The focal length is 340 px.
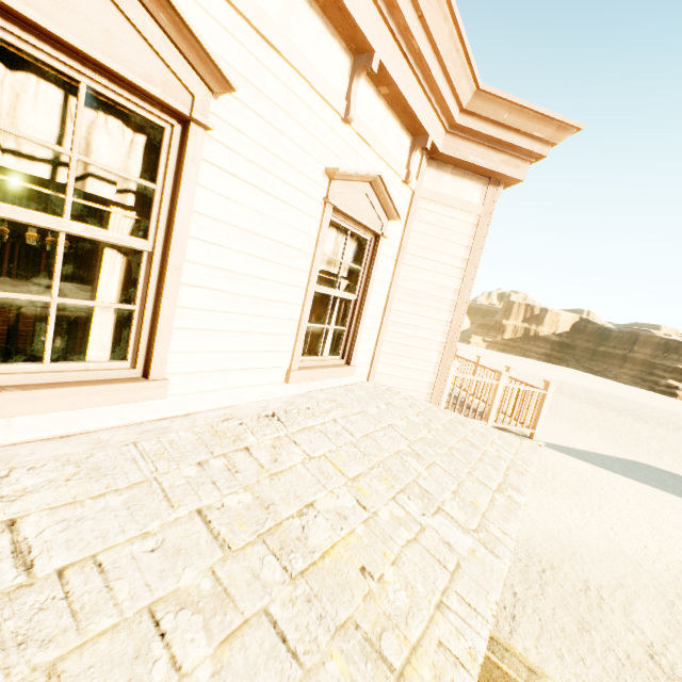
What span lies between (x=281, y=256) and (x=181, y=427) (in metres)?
1.61

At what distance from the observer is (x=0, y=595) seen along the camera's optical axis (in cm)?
126

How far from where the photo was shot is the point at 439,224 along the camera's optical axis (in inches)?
192

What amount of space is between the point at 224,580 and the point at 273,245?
233 cm

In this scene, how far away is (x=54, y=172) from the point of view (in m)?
1.84

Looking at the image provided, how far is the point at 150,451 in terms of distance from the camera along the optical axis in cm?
216

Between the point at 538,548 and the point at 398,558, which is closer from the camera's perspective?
the point at 398,558

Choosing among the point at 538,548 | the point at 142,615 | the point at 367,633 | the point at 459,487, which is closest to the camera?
the point at 142,615

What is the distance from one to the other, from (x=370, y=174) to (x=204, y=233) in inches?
75.7

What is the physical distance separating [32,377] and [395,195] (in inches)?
156

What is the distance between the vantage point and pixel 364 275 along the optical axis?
4270 millimetres

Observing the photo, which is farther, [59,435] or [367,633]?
[59,435]

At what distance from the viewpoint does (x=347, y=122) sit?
3184 millimetres

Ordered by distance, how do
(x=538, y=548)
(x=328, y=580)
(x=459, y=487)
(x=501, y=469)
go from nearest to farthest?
1. (x=328, y=580)
2. (x=459, y=487)
3. (x=501, y=469)
4. (x=538, y=548)

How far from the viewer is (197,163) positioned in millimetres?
2184

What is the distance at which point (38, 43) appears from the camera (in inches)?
60.9

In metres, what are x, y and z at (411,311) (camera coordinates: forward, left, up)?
(5.02, -1.04, 0.43)

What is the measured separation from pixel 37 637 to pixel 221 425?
153cm

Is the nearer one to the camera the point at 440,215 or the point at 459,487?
the point at 459,487

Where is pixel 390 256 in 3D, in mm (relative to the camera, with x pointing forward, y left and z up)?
(4582, -666, 1138)

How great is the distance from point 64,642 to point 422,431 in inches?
143

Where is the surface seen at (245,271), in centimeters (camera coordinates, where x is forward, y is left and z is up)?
(273, 76, 56)

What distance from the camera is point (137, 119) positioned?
6.81 feet
